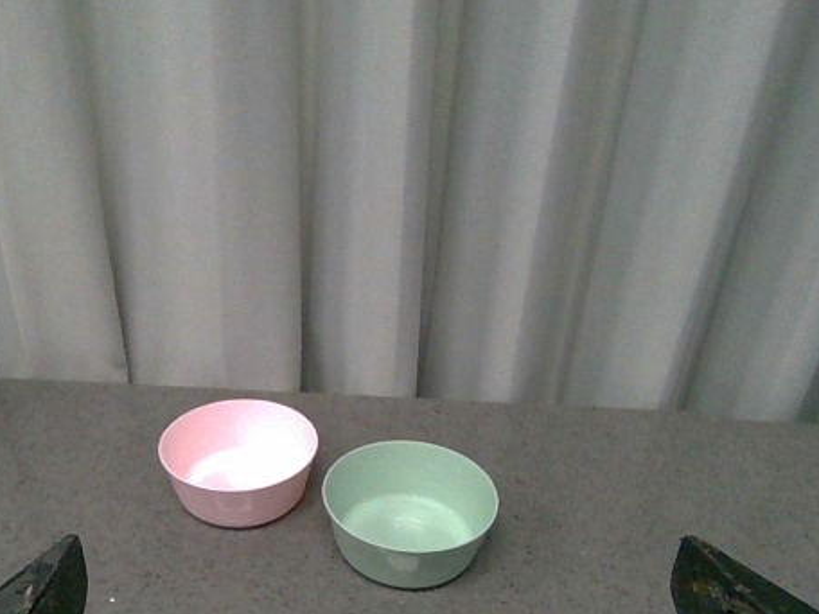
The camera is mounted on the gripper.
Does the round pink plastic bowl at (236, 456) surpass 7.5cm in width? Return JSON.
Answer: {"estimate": true}
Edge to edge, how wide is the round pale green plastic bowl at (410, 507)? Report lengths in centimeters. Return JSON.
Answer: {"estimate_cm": 11.4}
